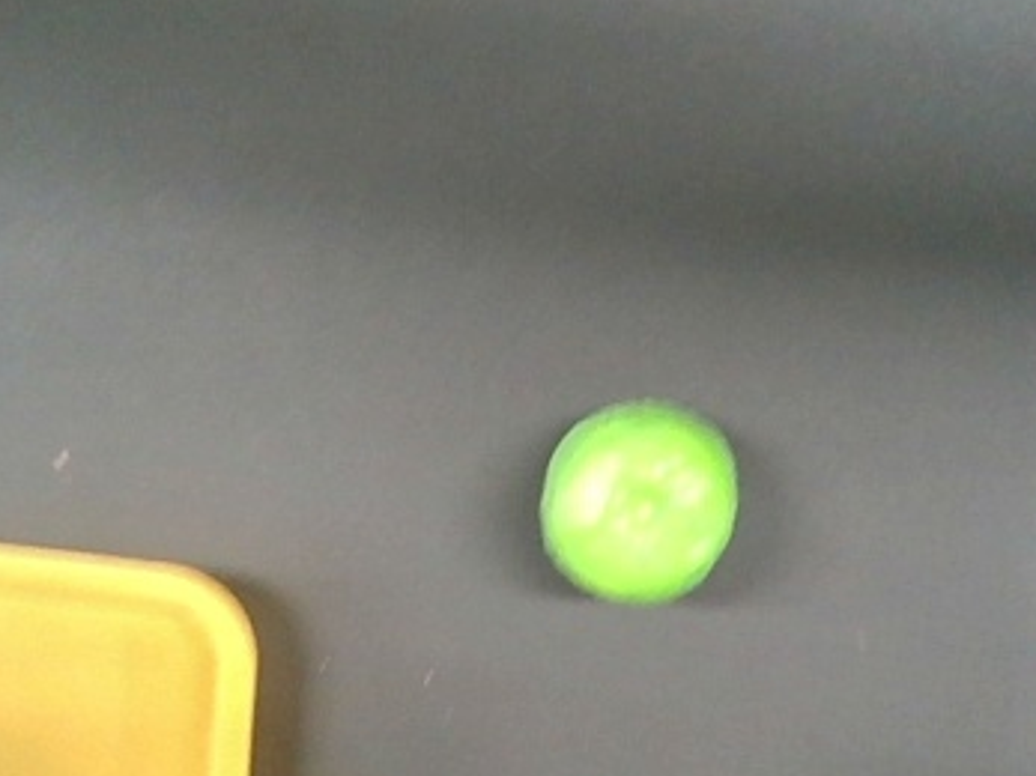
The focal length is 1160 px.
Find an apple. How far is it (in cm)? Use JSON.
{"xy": [640, 502], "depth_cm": 38.9}
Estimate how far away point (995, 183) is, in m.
0.441
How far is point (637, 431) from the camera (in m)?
0.396
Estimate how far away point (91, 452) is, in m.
0.461
